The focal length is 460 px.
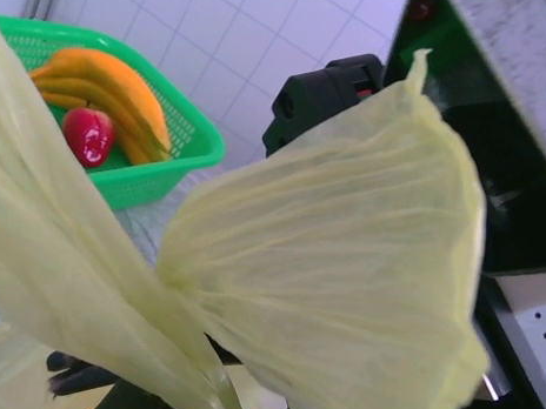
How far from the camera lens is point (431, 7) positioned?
61 millimetres

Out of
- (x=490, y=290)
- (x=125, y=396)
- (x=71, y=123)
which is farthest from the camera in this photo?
(x=71, y=123)

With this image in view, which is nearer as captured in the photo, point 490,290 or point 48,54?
point 490,290

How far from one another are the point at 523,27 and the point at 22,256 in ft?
0.262

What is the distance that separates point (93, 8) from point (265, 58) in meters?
0.304

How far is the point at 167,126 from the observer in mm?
580

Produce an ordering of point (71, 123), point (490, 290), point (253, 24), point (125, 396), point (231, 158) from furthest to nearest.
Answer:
point (231, 158) > point (253, 24) > point (71, 123) > point (490, 290) > point (125, 396)

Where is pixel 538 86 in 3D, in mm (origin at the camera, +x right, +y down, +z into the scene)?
(29, -13, 53)

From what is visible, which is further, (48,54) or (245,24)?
(245,24)

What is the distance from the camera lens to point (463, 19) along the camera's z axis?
55 mm

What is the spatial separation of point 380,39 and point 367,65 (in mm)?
595

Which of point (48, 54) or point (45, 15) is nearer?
point (48, 54)

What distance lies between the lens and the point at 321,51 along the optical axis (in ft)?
2.263

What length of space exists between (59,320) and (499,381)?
0.322 feet

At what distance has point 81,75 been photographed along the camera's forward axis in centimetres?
52.9

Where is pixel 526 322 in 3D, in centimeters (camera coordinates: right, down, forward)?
(22.4, 10.4, 43.3)

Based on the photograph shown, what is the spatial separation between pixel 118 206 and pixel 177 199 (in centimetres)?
10.7

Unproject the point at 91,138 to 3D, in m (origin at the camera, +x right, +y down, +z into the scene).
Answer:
(-0.208, -0.076, 0.507)

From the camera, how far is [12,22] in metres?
0.478

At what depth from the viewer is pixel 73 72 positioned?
525mm

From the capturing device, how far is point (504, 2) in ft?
0.178

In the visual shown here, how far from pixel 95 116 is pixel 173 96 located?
0.106 m

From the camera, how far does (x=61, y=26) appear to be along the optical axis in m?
0.534
